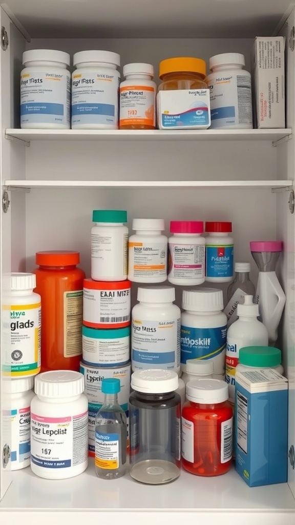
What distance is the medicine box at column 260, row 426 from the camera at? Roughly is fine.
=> 113 cm or so.
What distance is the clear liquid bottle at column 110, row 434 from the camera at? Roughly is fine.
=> 115 cm or so.
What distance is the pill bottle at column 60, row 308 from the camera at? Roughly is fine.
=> 125 cm or so.
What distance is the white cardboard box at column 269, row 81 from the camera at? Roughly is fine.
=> 118 cm or so.
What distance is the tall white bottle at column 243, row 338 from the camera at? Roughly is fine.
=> 122 cm or so.
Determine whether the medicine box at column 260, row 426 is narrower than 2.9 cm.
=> No.
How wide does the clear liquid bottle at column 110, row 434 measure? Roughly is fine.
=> Looks like 4 cm.
